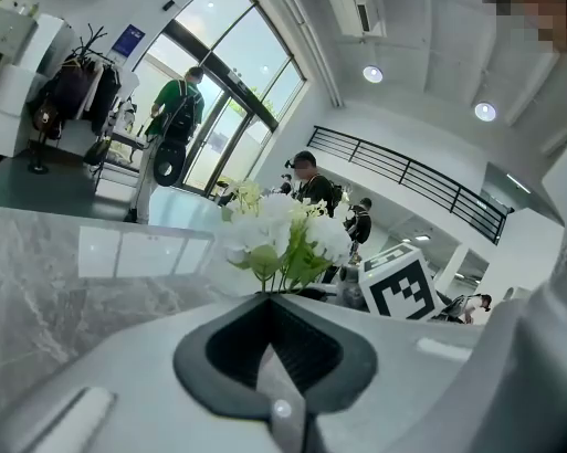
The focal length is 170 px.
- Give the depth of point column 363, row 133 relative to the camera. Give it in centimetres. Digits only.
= 438.5
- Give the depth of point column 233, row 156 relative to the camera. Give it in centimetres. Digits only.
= 386.4
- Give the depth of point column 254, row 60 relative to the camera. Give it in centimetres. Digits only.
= 270.0
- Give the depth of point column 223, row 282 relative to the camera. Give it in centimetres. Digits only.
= 42.7
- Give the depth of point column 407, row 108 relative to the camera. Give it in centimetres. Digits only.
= 365.5
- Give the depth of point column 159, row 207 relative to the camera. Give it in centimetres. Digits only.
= 212.0
